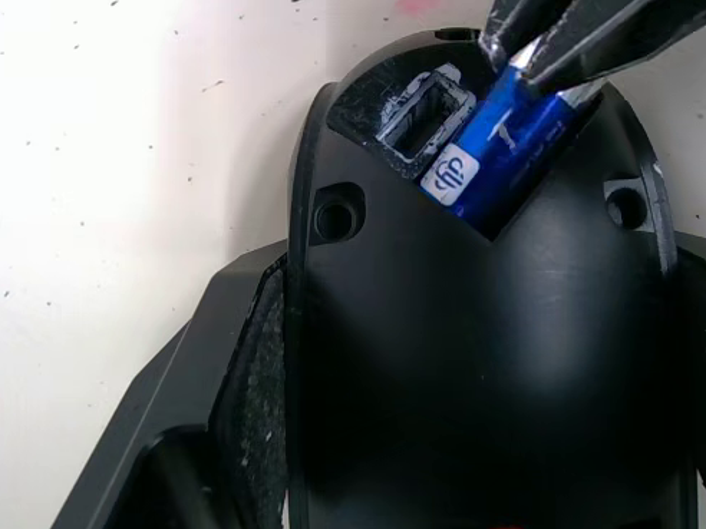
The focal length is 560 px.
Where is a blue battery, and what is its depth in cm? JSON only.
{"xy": [501, 148], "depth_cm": 7.7}
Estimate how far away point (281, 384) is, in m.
0.078
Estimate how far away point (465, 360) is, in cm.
7.6
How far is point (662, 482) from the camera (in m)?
0.076
